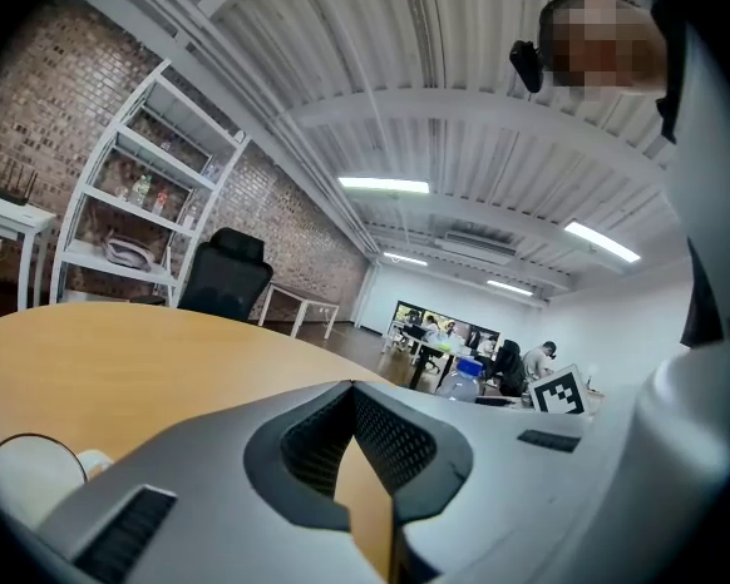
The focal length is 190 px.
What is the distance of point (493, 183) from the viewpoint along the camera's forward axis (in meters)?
1.97

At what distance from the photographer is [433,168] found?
2.16m

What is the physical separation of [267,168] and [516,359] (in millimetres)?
3988

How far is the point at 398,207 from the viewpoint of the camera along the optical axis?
312.2 centimetres

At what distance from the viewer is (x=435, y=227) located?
3.70 m

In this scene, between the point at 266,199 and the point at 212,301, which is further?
the point at 266,199

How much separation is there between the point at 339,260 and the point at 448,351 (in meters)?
3.34

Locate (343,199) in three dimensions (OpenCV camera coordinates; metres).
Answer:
(-0.369, -1.586, 3.035)

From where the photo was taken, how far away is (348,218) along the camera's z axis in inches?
151.68

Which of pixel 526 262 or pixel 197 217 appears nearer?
pixel 197 217

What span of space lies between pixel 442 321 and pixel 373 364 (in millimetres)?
2583

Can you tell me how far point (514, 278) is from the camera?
4.26 meters

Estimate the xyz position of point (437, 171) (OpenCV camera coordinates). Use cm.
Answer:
(97.4, -159.5, 217.6)

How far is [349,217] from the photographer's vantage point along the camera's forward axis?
3674 millimetres

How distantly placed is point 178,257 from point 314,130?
2309 millimetres

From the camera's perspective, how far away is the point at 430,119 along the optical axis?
145.6 centimetres
